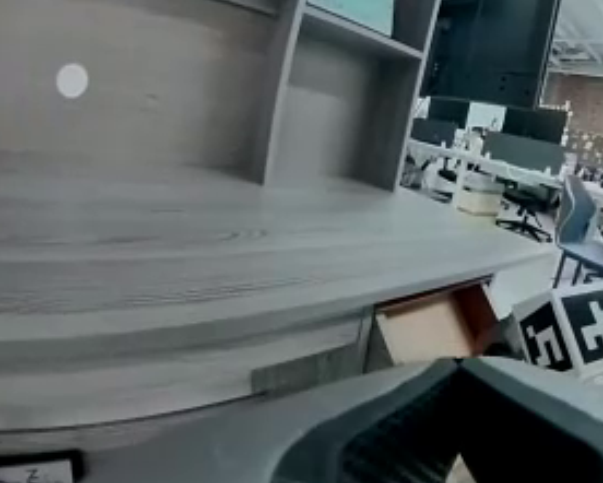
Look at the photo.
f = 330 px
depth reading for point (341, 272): 287 millimeters
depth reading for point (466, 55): 931 millimeters
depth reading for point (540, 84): 709 millimeters
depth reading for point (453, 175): 3646 millimeters
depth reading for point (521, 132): 2202 millimeters
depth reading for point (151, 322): 204 millimeters
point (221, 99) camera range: 580 millimeters
